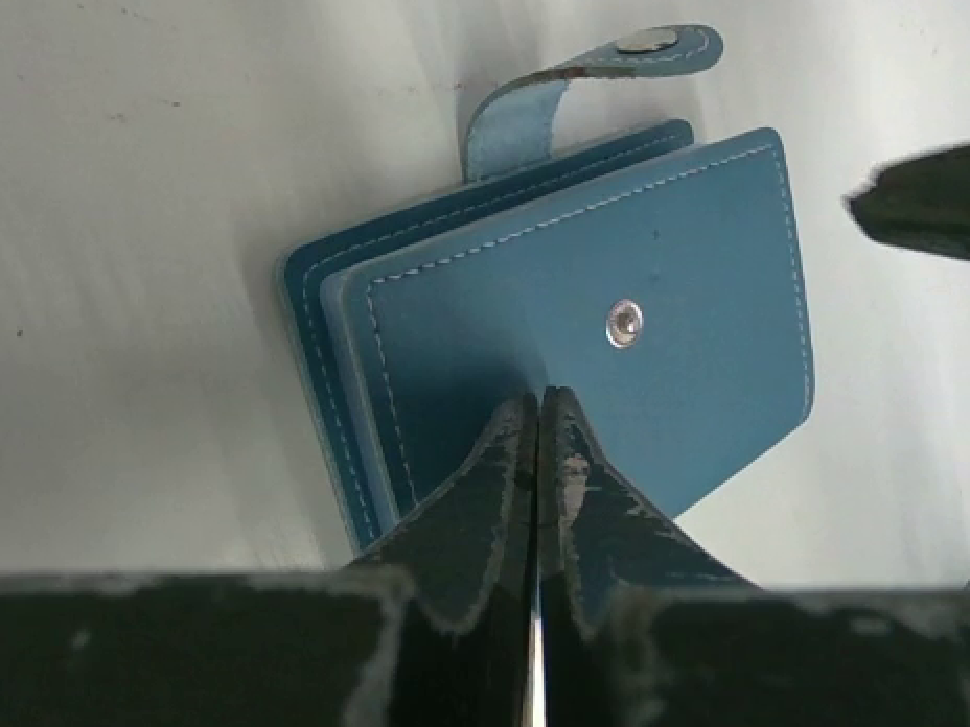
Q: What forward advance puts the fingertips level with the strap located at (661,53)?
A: 3.8cm
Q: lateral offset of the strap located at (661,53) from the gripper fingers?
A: right: 2.0cm
